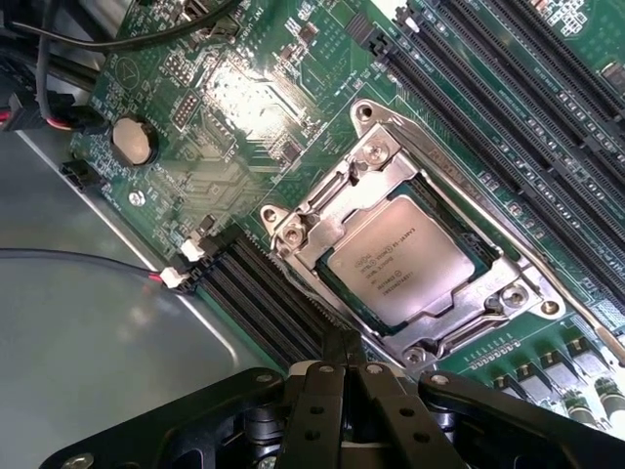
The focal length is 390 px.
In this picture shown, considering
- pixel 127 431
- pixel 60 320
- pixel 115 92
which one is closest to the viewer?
pixel 127 431

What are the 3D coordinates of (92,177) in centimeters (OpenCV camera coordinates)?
(-10.7, -3.0, 18.5)

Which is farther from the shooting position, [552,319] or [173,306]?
[173,306]

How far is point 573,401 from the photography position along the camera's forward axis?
0.146 m

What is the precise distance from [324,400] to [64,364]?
10.3 centimetres

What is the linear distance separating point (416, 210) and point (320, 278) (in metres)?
0.050

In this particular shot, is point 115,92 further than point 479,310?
Yes

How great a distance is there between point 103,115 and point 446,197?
0.155m

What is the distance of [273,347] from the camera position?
18.5cm

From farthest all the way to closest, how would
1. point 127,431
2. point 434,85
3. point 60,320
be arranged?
point 60,320 > point 434,85 > point 127,431

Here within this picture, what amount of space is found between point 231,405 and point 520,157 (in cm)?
11.2

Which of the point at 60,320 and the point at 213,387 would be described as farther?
the point at 60,320

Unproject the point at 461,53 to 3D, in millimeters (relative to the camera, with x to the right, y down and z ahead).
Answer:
(45, -57, 116)

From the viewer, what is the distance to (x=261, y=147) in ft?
0.503

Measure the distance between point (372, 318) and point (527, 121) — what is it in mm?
90

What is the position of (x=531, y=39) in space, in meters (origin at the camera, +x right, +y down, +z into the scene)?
(0.064, -0.058, 0.110)

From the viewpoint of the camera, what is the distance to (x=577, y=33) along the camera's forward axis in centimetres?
10.8

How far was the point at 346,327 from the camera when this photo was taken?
170 mm

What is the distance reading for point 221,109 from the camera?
154 millimetres

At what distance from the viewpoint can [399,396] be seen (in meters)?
0.094

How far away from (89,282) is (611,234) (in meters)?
0.196

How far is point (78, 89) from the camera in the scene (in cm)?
18.9

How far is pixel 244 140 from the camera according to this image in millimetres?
155
